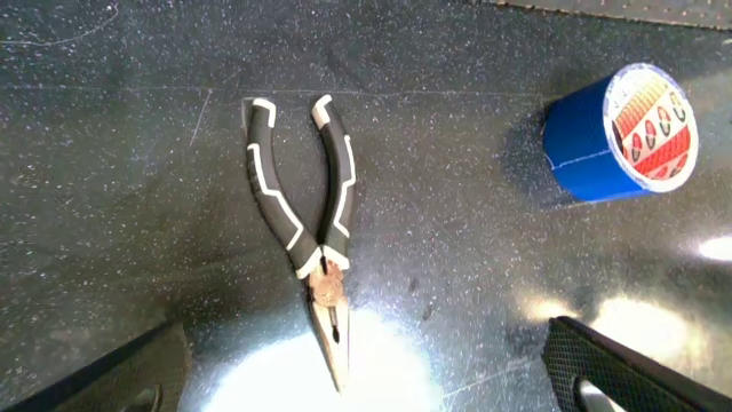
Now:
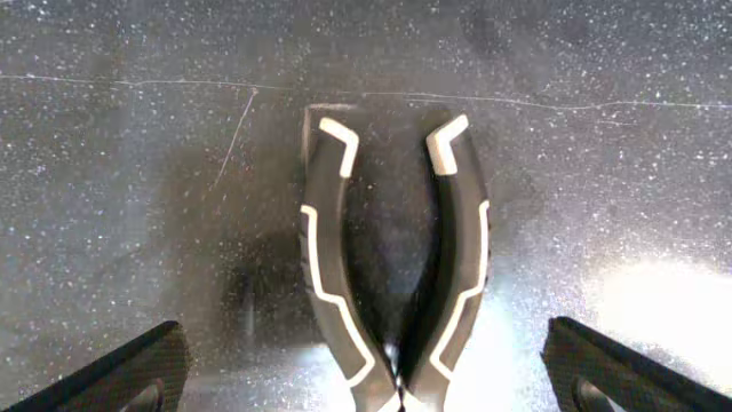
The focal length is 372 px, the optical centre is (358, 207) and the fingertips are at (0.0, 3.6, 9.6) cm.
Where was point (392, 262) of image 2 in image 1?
[303, 182]
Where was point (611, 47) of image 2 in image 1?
[396, 66]
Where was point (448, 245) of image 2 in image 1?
[333, 163]
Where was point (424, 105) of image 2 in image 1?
[308, 96]
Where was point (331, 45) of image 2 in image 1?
[252, 66]
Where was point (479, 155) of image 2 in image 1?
[342, 119]
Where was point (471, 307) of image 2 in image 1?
[351, 192]
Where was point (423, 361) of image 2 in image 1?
[330, 226]
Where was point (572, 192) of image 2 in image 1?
[394, 137]
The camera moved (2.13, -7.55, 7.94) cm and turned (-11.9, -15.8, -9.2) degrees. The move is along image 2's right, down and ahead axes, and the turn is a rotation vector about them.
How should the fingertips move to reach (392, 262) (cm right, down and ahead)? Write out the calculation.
In image 1: (303, 182)
Lens distortion: small
Without the rotation = (303, 182) rotated by (11.9, 15.8, 9.2) degrees = (417, 102)
Disparity in y = 102 - 262 = -160 px
Pixels from centre = 102 - 207 = -105 px
Depth = (focal length * move down - pixels from centre * move ahead) / disparity = (372 * (-7.55) - (-105) * 7.94) / (-160) = (-2808.6 - (-833.7)) / (-160) = -1974.9 / (-160) = 12.3 cm
Right of the camera = (x - centre x) * depth / focal length = (392 - 358) * 12.3 / 372 = 1.1 cm
Down from the camera = (y - centre y) * depth / focal length = (262 - 207) * 12.3 / 372 = 1.8 cm
Offset = (right, down, depth) - fingertips = (1.1, 1.8, 12.3) - (0.0, 3.6, 9.6) = (1.1, -1.8, 2.7) cm
Is that point where the fingertips would close? no
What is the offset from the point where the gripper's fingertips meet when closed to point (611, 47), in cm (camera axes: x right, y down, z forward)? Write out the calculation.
In image 1: (396, 66)
Lens distortion: small
Without the rotation = (396, 66) rotated by (11.9, 15.8, 9.2) degrees = (551, -30)
Disparity in y = -30 - 47 = -77 px
Pixels from centre = -30 - 207 = -237 px
Depth = (focal length * move down - pixels from centre * move ahead) / disparity = (372 * (-7.55) - (-237) * 7.94) / (-77) = (-2808.6 - (-1881.78)) / (-77) = -926.82 / (-77) = 12.0 cm
Right of the camera = (x - centre x) * depth / focal length = (611 - 358) * 12.0 / 372 = 8.2 cm
Down from the camera = (y - centre y) * depth / focal length = (47 - 207) * 12.0 / 372 = -5.2 cm
Offset = (right, down, depth) - fingertips = (8.2, -5.2, 12.0) - (0.0, 3.6, 9.6) = (8.2, -8.8, 2.4) cm
Is that point where the fingertips would close? no
